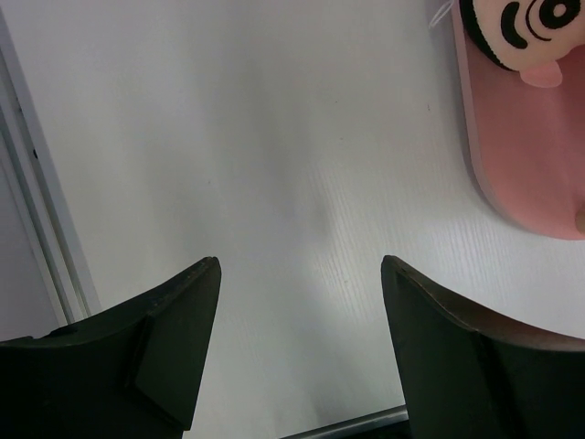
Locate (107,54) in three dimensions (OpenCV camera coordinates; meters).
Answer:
(-0.173, -0.150, 0.321)

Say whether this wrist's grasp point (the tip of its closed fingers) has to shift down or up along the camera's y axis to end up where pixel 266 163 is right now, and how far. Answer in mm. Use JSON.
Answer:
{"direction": "up", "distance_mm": 71}

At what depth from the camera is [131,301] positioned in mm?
96

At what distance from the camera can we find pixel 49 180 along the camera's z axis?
336 mm

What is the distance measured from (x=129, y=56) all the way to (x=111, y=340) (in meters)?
0.33

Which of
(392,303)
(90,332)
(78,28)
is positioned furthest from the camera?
(78,28)

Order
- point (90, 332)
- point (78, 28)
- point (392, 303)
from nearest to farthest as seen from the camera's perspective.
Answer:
1. point (90, 332)
2. point (392, 303)
3. point (78, 28)

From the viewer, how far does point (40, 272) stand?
35.3 centimetres

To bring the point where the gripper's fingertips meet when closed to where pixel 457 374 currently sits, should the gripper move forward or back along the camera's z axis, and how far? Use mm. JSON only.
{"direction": "back", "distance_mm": 73}

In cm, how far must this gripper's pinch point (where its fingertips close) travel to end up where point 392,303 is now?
4.0

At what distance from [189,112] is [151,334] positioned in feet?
0.92

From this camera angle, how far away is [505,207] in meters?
0.31

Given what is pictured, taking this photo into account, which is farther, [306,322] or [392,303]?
[306,322]

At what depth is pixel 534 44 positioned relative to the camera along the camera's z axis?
0.24 meters

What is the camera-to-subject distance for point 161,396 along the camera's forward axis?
90mm

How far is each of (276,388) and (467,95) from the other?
323 mm

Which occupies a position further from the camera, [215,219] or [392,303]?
[215,219]

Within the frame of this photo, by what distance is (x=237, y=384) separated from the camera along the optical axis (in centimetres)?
34.7

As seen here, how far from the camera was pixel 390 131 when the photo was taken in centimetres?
32.8

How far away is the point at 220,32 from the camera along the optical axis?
1.050ft

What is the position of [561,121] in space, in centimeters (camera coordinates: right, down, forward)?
(22.7, -8.5, 30.3)

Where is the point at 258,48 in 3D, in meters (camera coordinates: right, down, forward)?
(-0.035, -0.156, 0.321)

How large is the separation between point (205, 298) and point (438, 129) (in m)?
0.28

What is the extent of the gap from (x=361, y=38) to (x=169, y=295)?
303 millimetres

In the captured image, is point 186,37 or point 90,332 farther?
point 186,37

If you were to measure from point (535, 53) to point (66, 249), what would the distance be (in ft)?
1.39

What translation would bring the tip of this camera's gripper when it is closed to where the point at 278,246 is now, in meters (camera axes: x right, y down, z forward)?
(-0.019, 0.006, 0.187)
